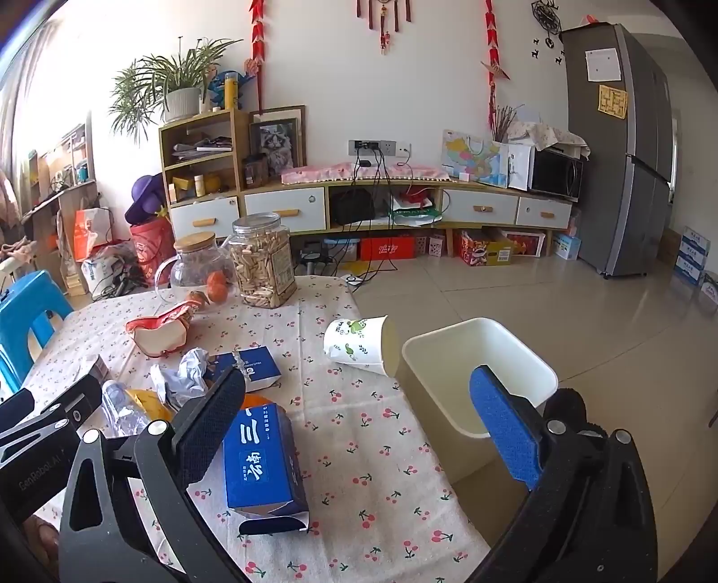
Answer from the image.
The white bin seen at column 441, row 366 — depth? A rough figure will do. -> 52 centimetres
Report the point-to-point distance between the white bin seen at column 441, row 366 and the blue box seen at column 265, row 462. A rough figure will do. -> 41 centimetres
the depth at the blue box seen at column 265, row 462? A rough figure will do. -> 19 centimetres
Give me the direct distance from the point at column 489, row 228 to the point at column 466, row 197. A rough figure will do. -> 33 centimetres
Tell me the distance between the camera and the point at column 252, row 83. A rough figure will do. -> 105 centimetres
How far is the point at column 360, row 57 from where the picture was taken? A rough figure will do. -> 107 centimetres
Is distance camera to the point at column 466, row 197 smaller than 200 centimetres? -> Yes
